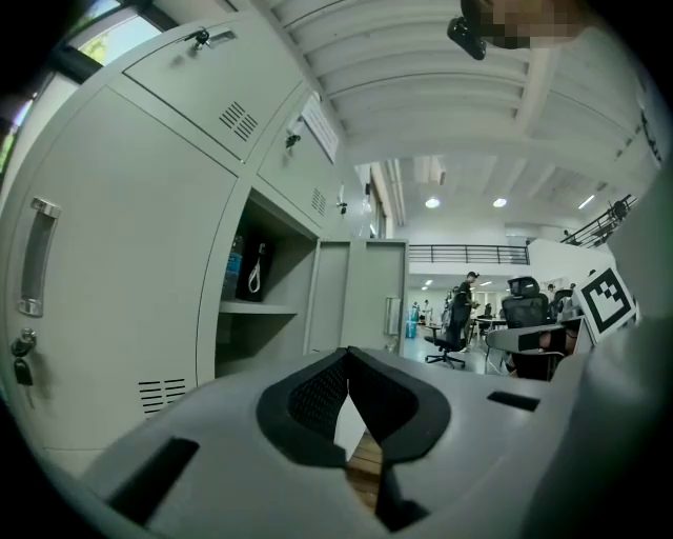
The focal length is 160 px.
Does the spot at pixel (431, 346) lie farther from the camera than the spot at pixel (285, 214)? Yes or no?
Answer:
yes
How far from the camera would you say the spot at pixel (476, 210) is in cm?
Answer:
approx. 443 cm
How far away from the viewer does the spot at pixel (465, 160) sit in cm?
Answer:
approx. 300 cm
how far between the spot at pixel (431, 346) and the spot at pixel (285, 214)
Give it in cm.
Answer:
approx. 375 cm
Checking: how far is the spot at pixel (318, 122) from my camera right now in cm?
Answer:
approx. 41 cm
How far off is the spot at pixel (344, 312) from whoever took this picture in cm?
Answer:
approx. 40 cm
